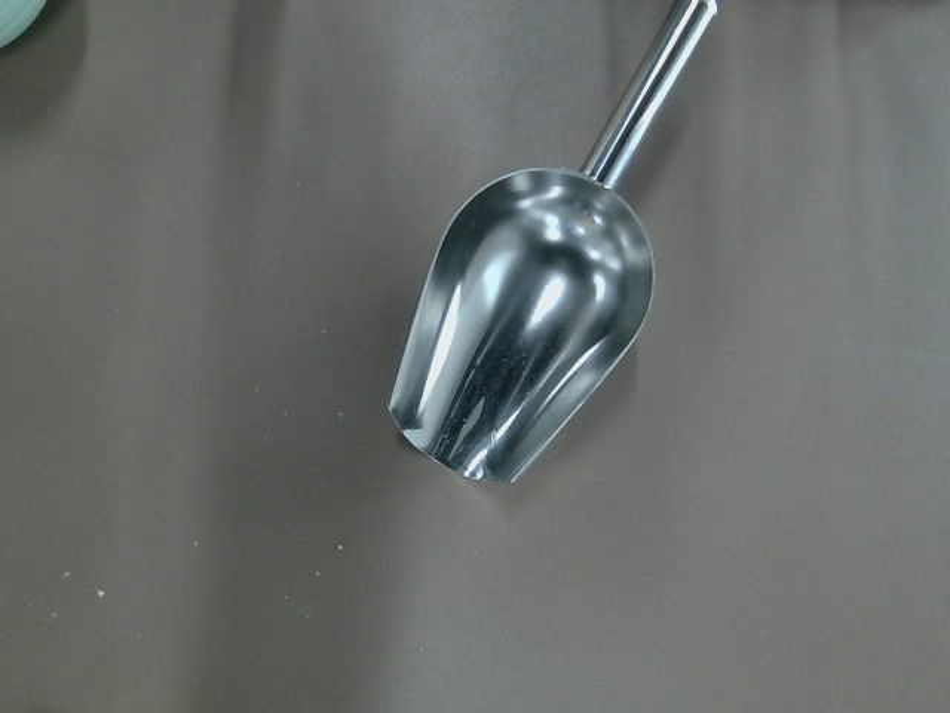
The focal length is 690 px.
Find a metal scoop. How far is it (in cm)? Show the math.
Pixel: (539, 282)
Edge pixels: (478, 192), (652, 264)
Size in the image = √((652 − 478)² + (264 − 192)²) = 188 px
Physical size ≈ 8.2 cm
Depth = focal length × physical size / size in the image = 690 × 8.2 / 188 = 30.1 cm
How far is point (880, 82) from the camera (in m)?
0.346
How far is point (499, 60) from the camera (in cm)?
35.2
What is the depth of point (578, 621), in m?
0.322
